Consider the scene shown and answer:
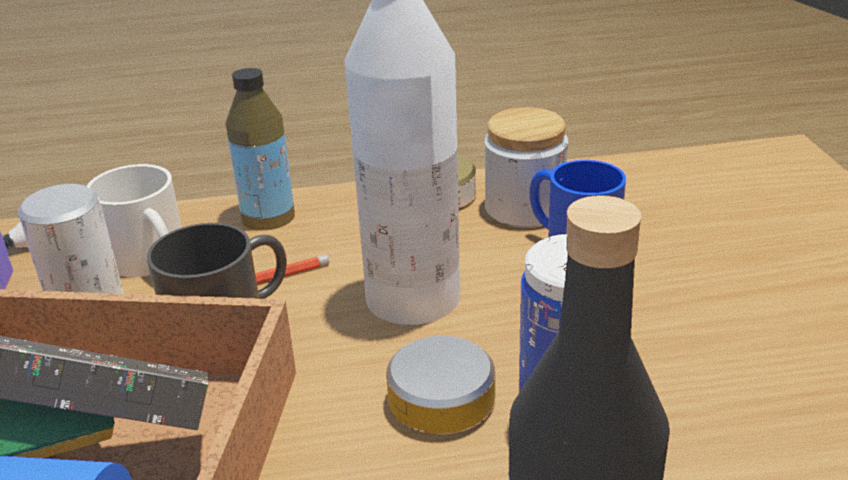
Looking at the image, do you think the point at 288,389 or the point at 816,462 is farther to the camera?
the point at 288,389

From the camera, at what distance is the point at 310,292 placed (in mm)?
867

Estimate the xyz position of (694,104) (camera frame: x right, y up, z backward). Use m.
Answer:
(0.873, 0.438, -2.970)

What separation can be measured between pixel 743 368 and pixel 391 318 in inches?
11.81

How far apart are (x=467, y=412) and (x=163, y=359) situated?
26.2 cm

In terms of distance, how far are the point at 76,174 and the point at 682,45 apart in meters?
2.18

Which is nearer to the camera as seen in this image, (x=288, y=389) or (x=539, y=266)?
(x=539, y=266)

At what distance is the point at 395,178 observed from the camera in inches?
29.17

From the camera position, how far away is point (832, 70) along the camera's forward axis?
3.16m

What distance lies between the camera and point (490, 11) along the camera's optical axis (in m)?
3.85

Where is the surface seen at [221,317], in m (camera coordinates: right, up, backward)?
(-0.162, -0.062, -0.734)

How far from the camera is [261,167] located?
92.8 cm

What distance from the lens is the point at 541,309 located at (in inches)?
24.50

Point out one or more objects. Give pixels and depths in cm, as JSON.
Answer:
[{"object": "jar", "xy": [520, 160], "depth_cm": 90.4}, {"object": "bottle", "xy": [259, 154], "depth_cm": 92.0}]

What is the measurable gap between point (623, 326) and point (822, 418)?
385mm

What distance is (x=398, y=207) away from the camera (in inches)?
29.72

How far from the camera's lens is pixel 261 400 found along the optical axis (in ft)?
2.20

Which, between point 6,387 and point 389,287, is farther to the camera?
point 389,287
